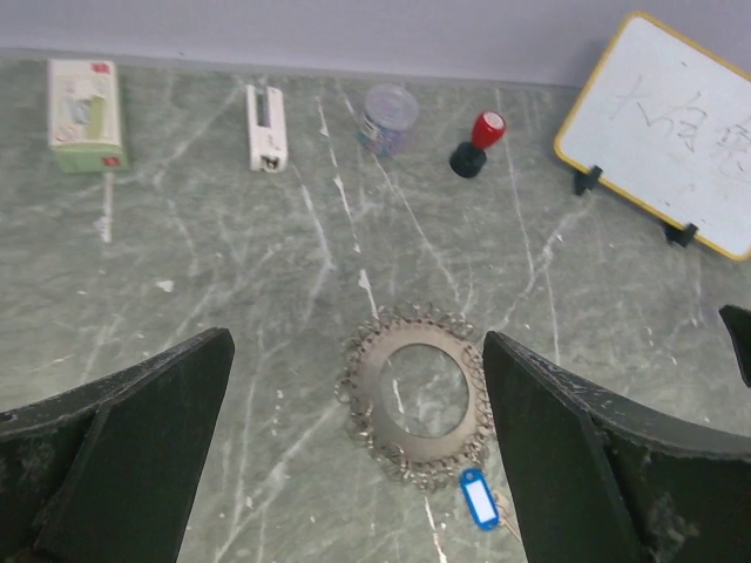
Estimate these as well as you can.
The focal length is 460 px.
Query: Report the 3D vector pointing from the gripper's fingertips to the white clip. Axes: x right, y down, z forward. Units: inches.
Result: (-4.4, -7.0, 12.6)
